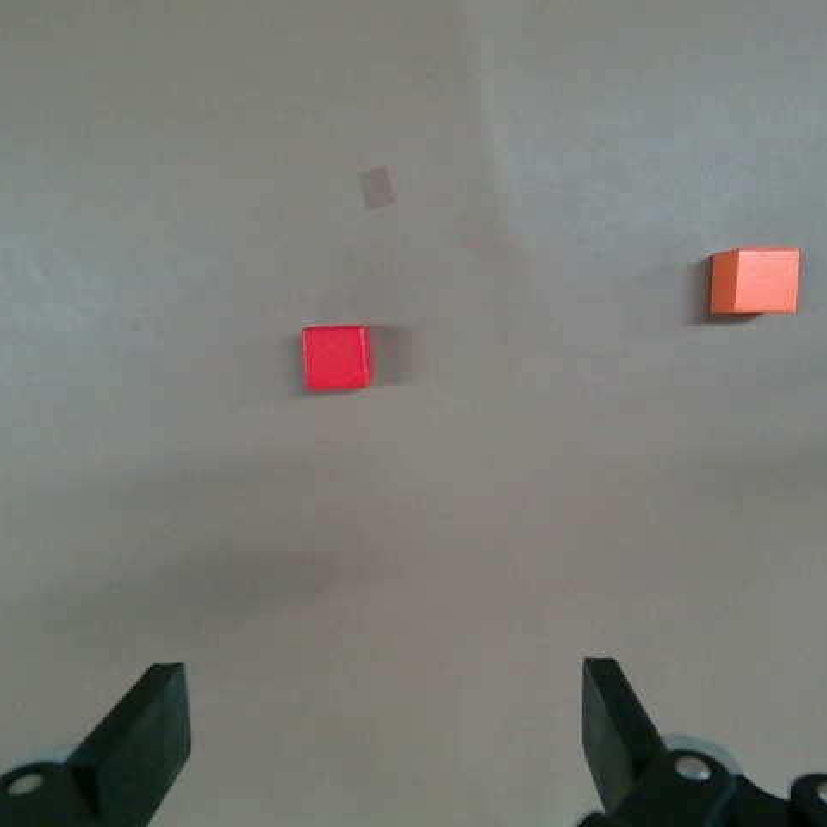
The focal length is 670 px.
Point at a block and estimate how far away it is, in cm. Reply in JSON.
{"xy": [757, 279], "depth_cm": 51.5}
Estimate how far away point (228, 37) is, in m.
0.528
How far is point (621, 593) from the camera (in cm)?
60.3
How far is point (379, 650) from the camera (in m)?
0.612
